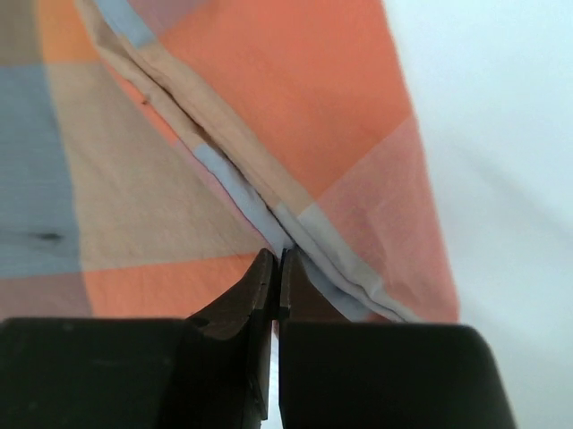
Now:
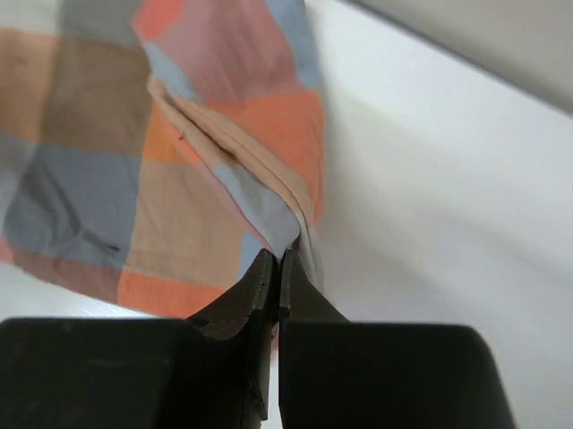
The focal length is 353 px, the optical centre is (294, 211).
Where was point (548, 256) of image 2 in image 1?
out of view
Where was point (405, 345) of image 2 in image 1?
on the gripper
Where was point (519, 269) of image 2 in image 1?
out of view
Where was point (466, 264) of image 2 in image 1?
[537, 255]
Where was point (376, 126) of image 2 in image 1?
[454, 38]
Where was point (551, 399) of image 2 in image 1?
out of view
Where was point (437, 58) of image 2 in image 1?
out of view
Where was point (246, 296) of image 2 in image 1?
on the gripper
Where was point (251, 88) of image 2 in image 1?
out of view
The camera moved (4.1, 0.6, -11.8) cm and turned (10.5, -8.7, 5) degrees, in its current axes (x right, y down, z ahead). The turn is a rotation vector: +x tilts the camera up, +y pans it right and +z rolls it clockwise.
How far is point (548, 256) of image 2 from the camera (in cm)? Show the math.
In image 1: out of view, so can't triangulate
Estimated depth ≈ 30.9 cm
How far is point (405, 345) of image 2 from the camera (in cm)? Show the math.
In image 1: it moves with the camera, so can't triangulate
Estimated depth ≈ 3.2 cm
